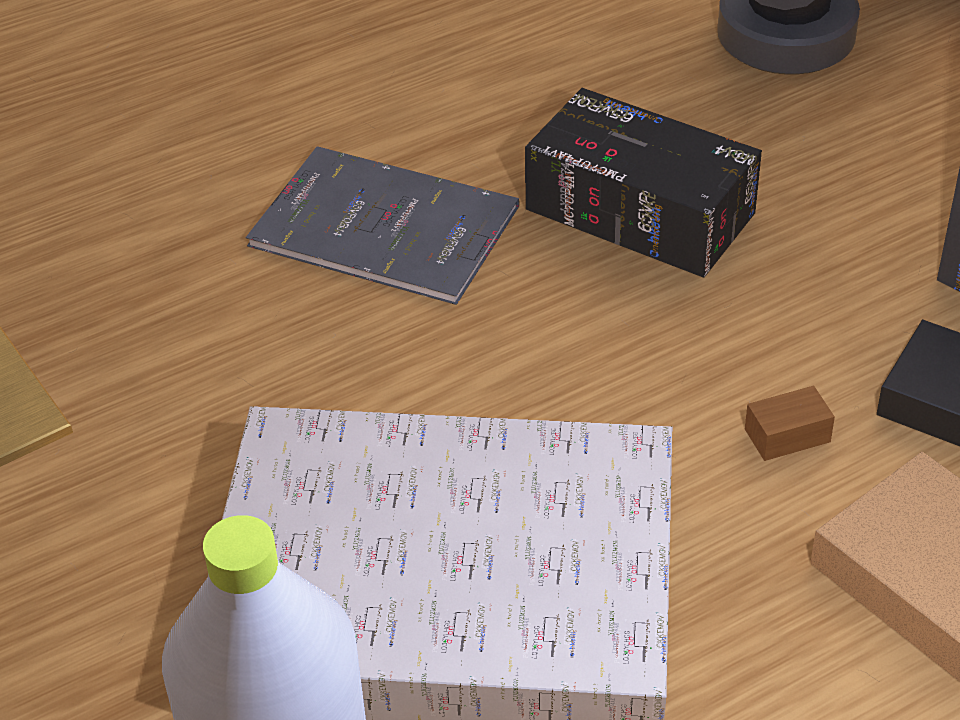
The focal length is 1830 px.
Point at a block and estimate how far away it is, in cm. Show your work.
Position in the image: (789, 423)
Edge pixels: (748, 434), (830, 411)
Apparent size = sqrt((830 - 748)^2 + (434 - 411)^2) = 85 px
Actual size ≈ 5.6 cm
Depth = focal length * actual size / apparent size = 1830 * 5.6 / 85 = 120.6 cm
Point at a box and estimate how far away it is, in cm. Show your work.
Position in the image: (642, 181)
Edge pixels: (533, 139), (749, 220)
Apparent size = sqrt((749 - 533)^2 + (220 - 139)^2) = 231 px
Actual size ≈ 17.3 cm
Depth = focal length * actual size / apparent size = 1830 * 17.3 / 231 = 137.1 cm
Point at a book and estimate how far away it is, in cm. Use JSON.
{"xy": [384, 224], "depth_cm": 137.7}
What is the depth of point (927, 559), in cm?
110.7
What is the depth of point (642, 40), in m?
1.551
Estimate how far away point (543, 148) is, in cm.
135.2
